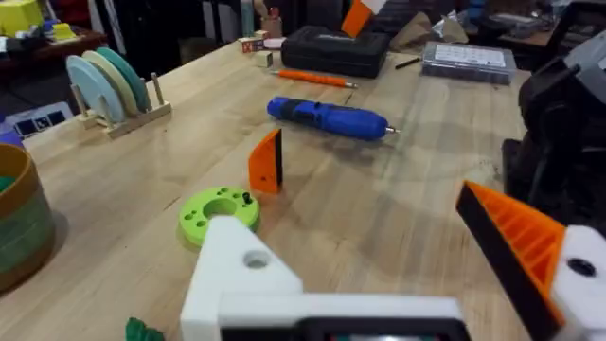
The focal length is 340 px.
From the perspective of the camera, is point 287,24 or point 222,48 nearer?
point 222,48

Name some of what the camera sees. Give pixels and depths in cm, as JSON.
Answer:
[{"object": "black case", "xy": [337, 47], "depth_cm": 76.9}, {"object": "empty holder", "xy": [197, 207], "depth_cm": 39.4}]

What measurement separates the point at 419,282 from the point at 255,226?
18.1 centimetres

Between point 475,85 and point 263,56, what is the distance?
0.48 metres

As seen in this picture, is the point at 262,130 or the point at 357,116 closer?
the point at 357,116

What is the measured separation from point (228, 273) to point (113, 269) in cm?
28.5

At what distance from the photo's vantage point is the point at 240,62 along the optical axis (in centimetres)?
86.7

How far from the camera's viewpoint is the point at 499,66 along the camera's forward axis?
75.4cm

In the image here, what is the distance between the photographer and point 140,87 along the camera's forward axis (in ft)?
1.86

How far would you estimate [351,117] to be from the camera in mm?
539

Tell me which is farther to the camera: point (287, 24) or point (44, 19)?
point (287, 24)

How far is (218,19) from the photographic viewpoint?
240.7 cm

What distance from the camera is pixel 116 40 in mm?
2549

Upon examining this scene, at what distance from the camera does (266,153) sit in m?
0.42

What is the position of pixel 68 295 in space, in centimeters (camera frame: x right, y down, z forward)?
(-21.9, 11.4, 32.5)

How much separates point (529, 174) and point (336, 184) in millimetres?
241

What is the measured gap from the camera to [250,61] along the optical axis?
874mm

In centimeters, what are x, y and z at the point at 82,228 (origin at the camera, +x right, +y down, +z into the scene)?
(-24.9, 6.3, 39.5)
